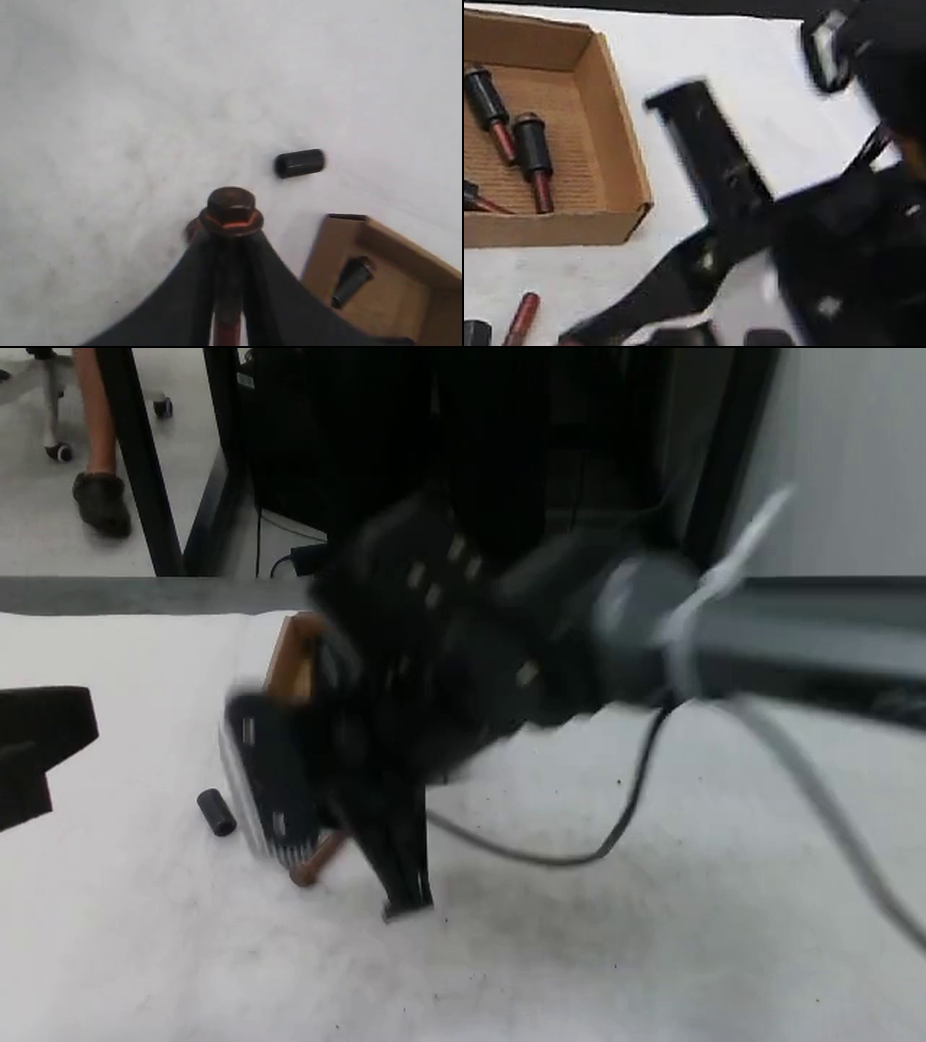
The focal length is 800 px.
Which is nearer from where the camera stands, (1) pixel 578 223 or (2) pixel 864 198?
(2) pixel 864 198

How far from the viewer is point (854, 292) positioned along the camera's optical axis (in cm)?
22.9

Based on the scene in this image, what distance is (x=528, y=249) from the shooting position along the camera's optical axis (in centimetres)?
45.7

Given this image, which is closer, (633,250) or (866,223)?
(866,223)

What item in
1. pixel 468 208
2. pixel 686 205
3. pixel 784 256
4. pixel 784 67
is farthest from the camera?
pixel 784 67

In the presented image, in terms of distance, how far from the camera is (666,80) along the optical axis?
0.60 metres

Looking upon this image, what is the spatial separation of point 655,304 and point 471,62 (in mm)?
312

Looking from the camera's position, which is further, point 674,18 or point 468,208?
point 674,18

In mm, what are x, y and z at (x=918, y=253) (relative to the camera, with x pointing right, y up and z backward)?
(70, -25, -249)

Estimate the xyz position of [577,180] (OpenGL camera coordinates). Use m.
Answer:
(-0.074, -0.005, -0.502)

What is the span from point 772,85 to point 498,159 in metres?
0.25

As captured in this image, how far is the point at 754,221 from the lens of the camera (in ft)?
0.85

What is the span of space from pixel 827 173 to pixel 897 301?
362 millimetres

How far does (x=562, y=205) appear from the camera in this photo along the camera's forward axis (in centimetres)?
48.5

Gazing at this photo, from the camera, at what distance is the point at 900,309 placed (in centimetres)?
24.8

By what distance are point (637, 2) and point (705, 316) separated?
0.43 meters

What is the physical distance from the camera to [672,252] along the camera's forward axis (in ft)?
0.89

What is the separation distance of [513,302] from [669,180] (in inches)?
5.77

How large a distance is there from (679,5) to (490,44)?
0.20m

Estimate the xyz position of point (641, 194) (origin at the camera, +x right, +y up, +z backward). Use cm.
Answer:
(-3.1, -1.2, -46.6)

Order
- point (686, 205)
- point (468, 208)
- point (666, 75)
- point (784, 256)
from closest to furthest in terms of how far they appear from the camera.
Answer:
point (784, 256) → point (468, 208) → point (686, 205) → point (666, 75)

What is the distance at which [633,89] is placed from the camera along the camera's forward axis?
0.58 m

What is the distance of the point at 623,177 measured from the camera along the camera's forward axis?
0.49 meters
